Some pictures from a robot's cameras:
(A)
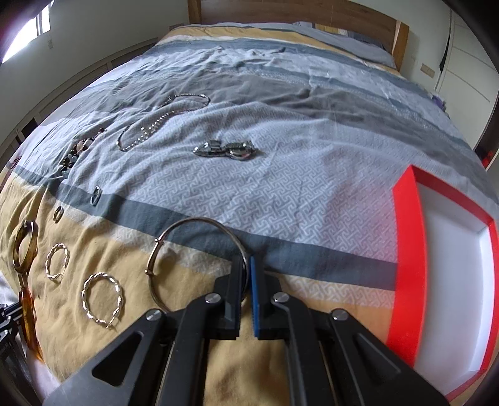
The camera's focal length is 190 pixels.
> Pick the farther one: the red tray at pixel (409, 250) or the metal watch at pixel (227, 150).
metal watch
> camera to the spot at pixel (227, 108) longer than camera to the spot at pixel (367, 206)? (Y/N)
Y
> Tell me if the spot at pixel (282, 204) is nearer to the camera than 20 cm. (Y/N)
Y
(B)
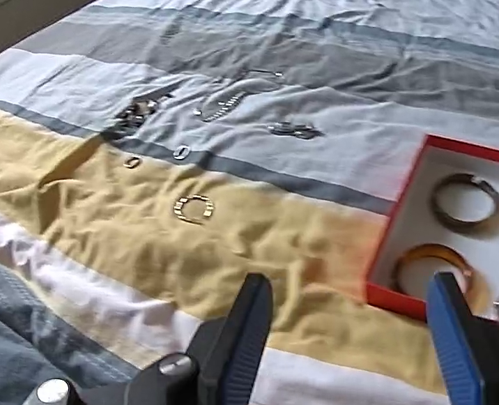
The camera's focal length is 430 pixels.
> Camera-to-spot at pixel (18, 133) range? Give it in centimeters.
64.8
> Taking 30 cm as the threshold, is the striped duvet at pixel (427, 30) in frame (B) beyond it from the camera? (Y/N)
Y
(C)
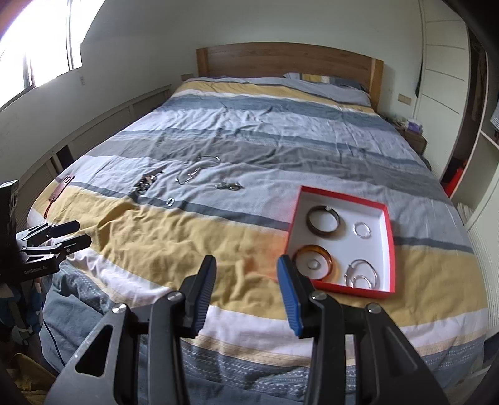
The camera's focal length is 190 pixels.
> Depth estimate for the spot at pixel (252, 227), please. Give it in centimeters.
37.1
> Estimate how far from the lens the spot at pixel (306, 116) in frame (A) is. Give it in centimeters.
22.3
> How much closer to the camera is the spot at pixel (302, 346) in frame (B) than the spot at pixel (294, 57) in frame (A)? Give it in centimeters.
13.8
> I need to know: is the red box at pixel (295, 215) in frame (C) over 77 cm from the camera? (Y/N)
N
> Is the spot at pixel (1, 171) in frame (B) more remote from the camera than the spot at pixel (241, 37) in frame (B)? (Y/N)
N
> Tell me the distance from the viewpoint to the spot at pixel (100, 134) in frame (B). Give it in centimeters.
58.0
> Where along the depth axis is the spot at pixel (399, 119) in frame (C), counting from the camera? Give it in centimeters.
131.6
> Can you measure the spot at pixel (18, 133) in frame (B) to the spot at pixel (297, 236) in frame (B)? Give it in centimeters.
52.1
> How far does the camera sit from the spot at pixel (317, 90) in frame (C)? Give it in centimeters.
124.3
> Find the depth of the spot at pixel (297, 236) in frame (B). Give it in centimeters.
41.9
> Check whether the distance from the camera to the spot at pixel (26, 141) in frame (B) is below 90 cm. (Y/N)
Y
